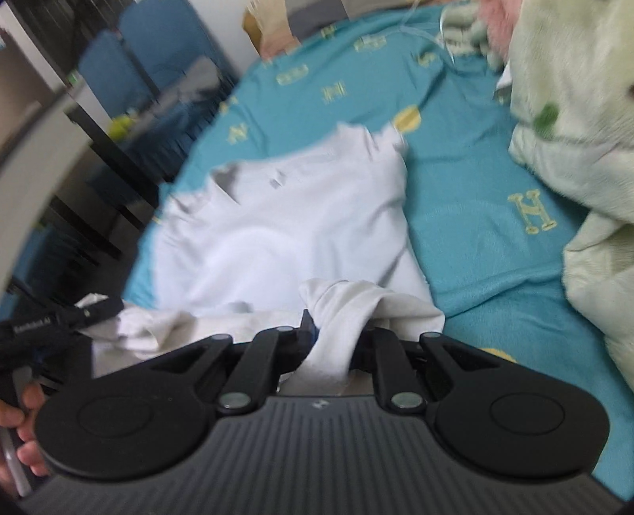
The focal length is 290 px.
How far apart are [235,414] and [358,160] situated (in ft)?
0.867

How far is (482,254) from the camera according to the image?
0.214 m

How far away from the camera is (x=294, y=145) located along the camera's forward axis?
396 millimetres

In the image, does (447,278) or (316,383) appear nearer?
(316,383)

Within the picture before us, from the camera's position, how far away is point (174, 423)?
46 millimetres

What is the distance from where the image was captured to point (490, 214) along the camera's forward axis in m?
0.233

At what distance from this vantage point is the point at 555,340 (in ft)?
0.525

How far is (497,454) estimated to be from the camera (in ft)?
0.119

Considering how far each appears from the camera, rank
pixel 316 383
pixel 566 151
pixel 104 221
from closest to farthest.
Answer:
pixel 316 383
pixel 566 151
pixel 104 221

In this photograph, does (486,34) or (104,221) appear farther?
(104,221)

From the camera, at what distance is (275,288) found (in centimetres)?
25.7

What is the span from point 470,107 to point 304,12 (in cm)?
63.4

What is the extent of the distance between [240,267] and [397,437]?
0.828 ft

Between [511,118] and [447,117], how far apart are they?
0.087 meters

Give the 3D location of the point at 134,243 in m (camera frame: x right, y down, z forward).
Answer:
(-0.998, -0.019, 1.339)

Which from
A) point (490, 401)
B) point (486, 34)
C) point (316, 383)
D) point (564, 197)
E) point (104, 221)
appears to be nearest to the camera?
point (490, 401)

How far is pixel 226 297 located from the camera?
0.271 metres

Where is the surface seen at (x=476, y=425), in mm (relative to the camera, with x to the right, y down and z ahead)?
(31, 36, 45)

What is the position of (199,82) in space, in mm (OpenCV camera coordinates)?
(-449, -599, 888)

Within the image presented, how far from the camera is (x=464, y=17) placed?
376 millimetres

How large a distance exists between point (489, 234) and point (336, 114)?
0.286 metres

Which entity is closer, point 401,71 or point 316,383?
point 316,383

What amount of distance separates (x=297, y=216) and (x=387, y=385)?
227 millimetres
